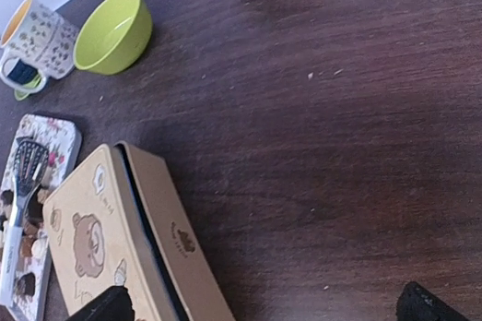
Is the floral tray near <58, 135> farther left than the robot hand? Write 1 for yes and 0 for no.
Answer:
1
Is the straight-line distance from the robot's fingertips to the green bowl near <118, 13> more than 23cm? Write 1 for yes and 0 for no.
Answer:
1
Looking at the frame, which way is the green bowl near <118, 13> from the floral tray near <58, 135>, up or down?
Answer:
up
